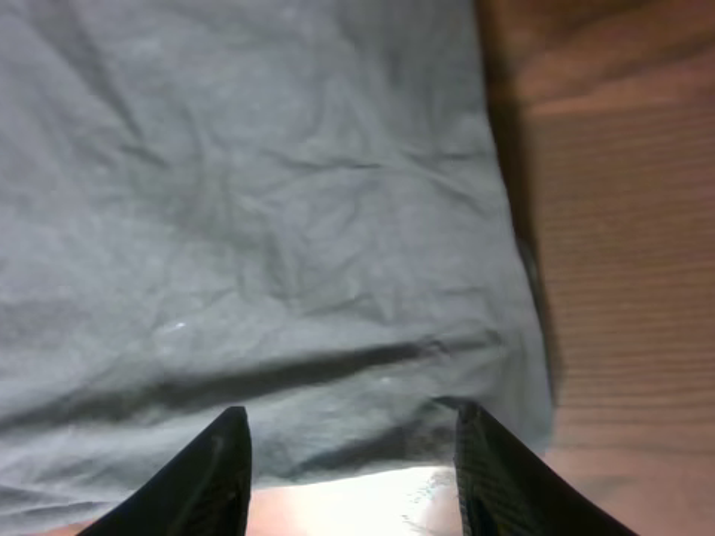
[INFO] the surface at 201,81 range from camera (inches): 9
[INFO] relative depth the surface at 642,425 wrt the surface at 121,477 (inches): -3
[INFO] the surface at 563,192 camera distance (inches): 8
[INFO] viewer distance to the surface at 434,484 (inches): 11
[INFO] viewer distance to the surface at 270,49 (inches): 8
